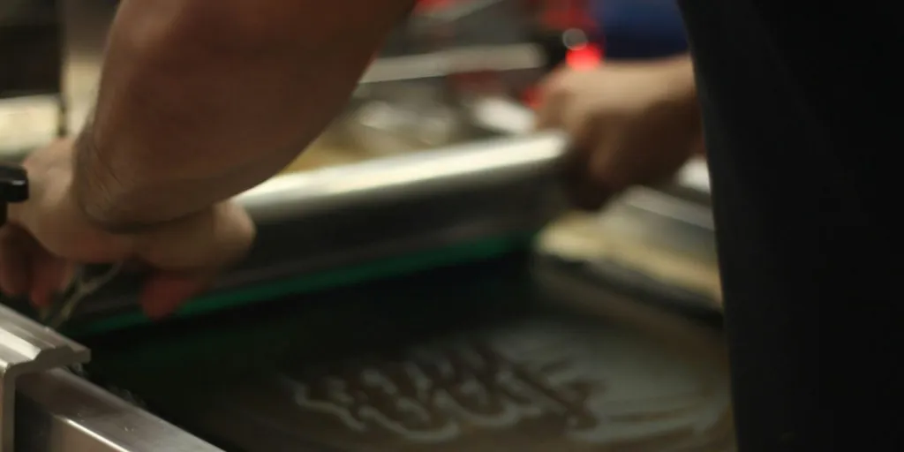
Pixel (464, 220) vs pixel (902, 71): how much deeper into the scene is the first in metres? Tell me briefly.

Something like 0.458 metres.

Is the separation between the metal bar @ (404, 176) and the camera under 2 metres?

Yep.

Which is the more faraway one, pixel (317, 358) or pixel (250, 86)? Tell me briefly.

Pixel (317, 358) is deeper.

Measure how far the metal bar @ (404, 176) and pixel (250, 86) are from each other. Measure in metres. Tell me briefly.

Just about 0.352 metres.

